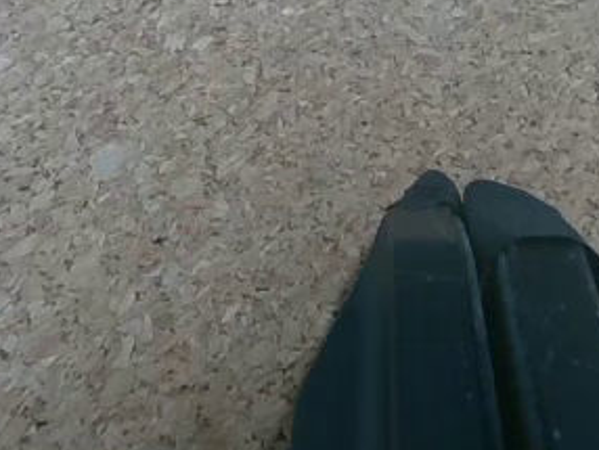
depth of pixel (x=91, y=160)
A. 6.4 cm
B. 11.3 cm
B
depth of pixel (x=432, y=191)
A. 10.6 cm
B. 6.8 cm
A
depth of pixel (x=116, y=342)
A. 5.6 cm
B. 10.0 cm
B
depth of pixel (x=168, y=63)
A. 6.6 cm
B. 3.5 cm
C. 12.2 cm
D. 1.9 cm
C
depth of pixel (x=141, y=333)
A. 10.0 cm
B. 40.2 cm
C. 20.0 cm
A
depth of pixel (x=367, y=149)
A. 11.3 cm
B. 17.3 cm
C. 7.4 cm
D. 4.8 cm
A
